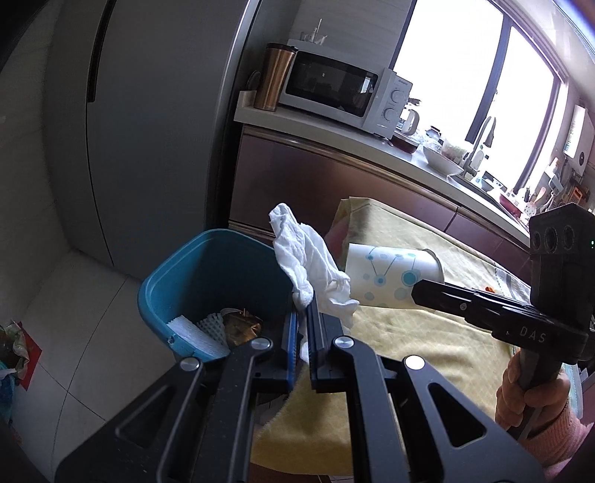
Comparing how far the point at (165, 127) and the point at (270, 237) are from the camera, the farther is the point at (270, 237).
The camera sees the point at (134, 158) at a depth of 51 cm.
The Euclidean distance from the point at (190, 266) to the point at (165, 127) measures 40 cm.
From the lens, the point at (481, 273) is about 39 cm away.
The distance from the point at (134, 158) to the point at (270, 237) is 52 cm.
